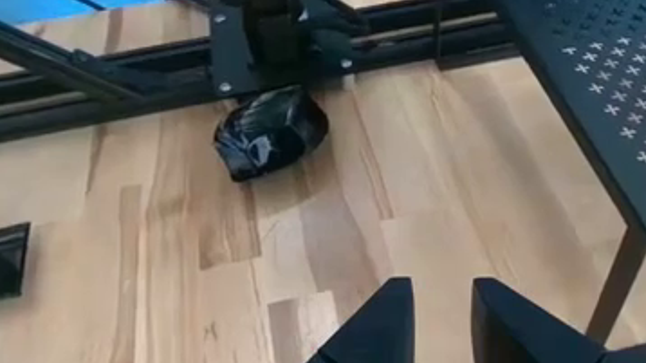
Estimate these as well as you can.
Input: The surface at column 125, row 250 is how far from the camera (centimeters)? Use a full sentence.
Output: The distance from the camera to the surface at column 125, row 250 comes out to 44.5 centimetres.
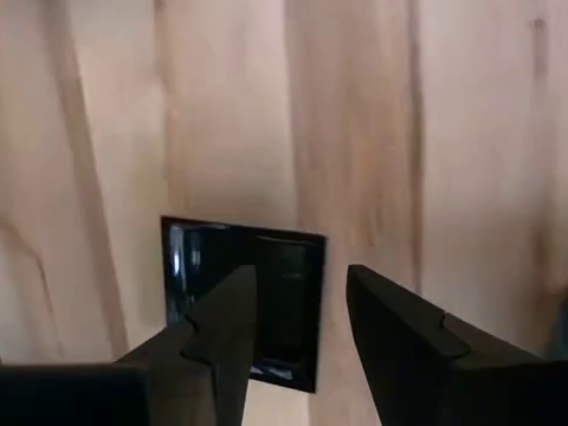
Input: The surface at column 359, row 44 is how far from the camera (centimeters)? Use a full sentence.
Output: The distance from the camera to the surface at column 359, row 44 comes out to 12.3 centimetres.
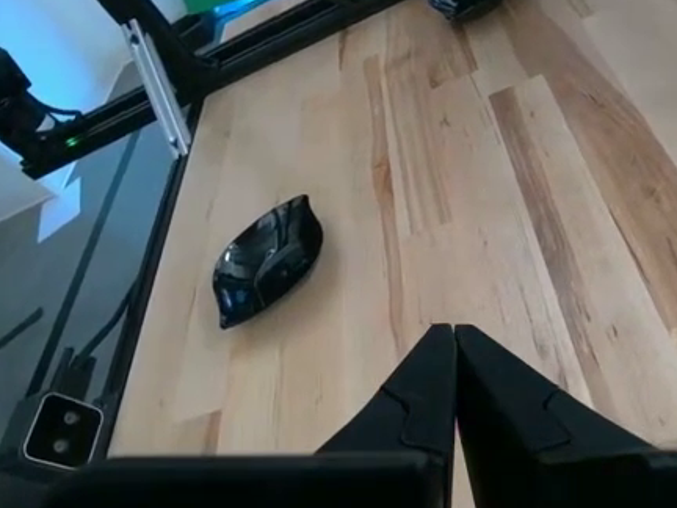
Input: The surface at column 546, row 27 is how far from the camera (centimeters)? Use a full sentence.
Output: The distance from the camera to the surface at column 546, row 27 comes out to 40.6 centimetres.
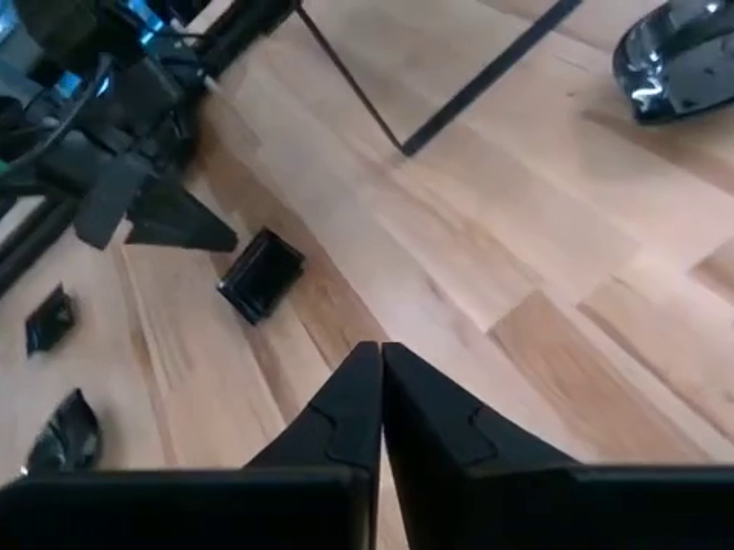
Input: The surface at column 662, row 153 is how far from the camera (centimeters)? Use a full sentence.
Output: The distance from the camera to the surface at column 662, row 153 comes out to 27.7 centimetres.
